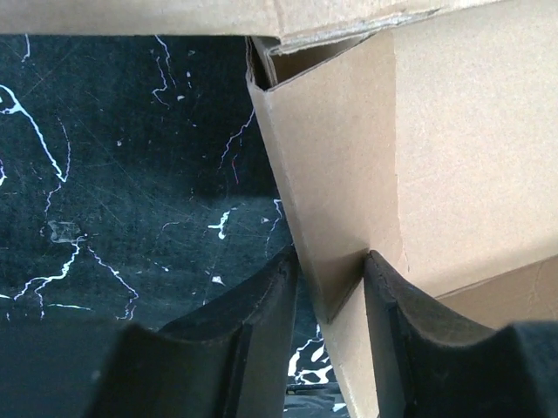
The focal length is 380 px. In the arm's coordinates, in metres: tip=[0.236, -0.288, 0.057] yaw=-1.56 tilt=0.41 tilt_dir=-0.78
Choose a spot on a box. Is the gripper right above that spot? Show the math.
Box: at (481, 134)
Where the gripper would land: (328, 257)
Error right in the image ≈ 0.086 m
Error up in the image ≈ 0.028 m
Image right, in the arm's axes = (cos(yaw), sin(yaw)) = (cos(-1.56), sin(-1.56)) = (0.011, -1.000)
Image up, in the arm's axes = (-sin(yaw), cos(yaw)) = (1.000, 0.011)
Move = error right × image right + error up × image up = 0.086 × (0.011, -1.000) + 0.028 × (1.000, 0.011) = (0.029, -0.086) m
Goal = tip + move = (0.236, -0.288) + (0.029, -0.086) = (0.265, -0.374) m
Distance to move = √(0.029² + (-0.086)²) = 0.091 m
Lined up (within 0.02 m)? 0.091 ≥ 0.02, so no
